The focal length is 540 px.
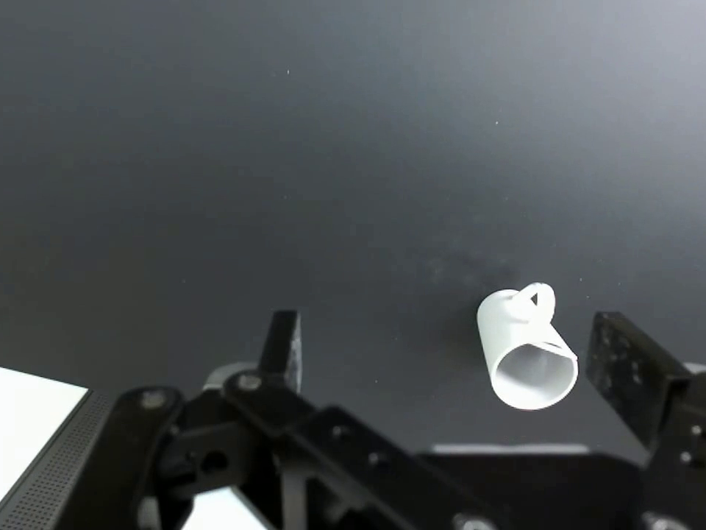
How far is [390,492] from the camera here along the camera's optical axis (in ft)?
0.25

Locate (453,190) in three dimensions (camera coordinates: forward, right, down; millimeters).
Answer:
(604, 112, -83)

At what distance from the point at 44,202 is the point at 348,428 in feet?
2.15

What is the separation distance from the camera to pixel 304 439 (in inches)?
3.52

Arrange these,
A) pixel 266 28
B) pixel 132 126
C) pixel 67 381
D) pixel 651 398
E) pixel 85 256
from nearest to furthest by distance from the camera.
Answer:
pixel 651 398
pixel 266 28
pixel 132 126
pixel 85 256
pixel 67 381

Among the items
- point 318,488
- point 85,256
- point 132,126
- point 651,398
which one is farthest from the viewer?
point 85,256

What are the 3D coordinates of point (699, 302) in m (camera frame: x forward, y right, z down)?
(0.650, 0.414, 0.045)

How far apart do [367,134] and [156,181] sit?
0.25 m

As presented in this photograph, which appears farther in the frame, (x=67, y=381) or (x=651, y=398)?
(x=67, y=381)

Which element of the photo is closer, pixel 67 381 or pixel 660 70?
pixel 660 70

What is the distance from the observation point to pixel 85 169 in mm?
611

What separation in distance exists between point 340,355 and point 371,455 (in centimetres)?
61.5

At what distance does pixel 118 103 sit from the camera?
1.898ft

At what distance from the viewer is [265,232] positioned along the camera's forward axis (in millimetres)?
633

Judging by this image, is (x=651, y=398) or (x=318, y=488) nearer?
(x=318, y=488)

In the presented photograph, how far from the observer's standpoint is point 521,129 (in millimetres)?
575

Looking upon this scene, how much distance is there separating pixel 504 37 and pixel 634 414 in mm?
488

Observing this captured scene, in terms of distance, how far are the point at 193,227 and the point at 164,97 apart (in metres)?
0.15

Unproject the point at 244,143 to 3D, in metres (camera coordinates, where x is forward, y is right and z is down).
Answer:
(0.592, -0.119, -0.134)

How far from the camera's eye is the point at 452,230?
24.52 inches

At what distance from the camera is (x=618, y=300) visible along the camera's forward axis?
0.65m

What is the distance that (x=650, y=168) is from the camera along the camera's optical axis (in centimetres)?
58.7

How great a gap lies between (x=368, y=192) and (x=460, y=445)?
38.3 cm
